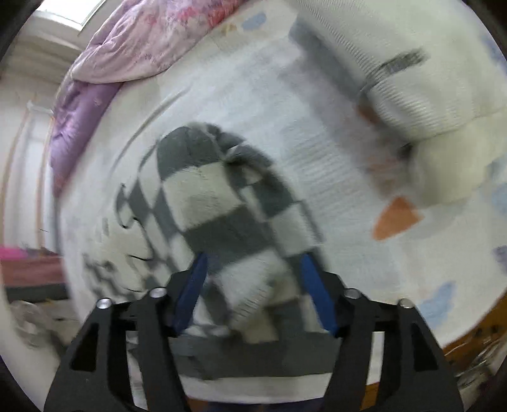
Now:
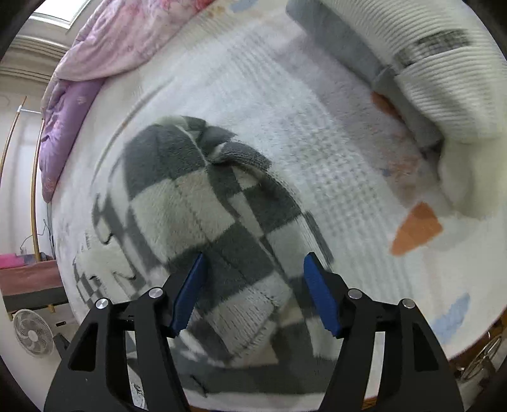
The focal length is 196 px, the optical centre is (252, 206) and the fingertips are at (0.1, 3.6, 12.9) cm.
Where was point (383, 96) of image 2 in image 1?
[366, 109]
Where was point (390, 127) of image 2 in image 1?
[371, 134]
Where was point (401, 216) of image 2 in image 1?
[382, 207]
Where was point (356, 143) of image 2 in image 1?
[344, 146]
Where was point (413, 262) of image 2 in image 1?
[396, 247]
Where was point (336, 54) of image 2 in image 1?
[330, 73]
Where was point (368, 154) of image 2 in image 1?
[353, 155]
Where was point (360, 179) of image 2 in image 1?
[347, 175]
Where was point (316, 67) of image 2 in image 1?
[312, 84]
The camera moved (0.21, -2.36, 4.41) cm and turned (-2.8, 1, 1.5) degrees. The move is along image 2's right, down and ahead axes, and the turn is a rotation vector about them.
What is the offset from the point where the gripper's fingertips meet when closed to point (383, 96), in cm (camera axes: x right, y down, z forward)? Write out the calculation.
Match in image 1: (366, 109)
Lens distortion: too large to triangulate
Depth ≈ 15.0 cm
Right of the camera ≈ 14.0 cm
Down from the camera ≈ -11.7 cm
From the fingertips = (right, down, depth) - fingertips = (14.0, -11.7, 15.0) - (0.1, 3.6, 12.9) = (13.9, -15.3, 2.1) cm
If I closed now, would that point be between the fingertips? no
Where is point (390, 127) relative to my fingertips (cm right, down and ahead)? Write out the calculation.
Match in image 1: (371, 134)
Lens distortion: too large to triangulate
Depth ≈ 15.6 cm
Right of the camera ≈ 14.4 cm
Down from the camera ≈ -8.2 cm
From the fingertips = (right, down, depth) - fingertips = (14.4, -8.2, 15.6) - (0.1, 3.6, 12.9) = (14.3, -11.8, 2.7) cm
If I closed now, would that point be between the fingertips? no
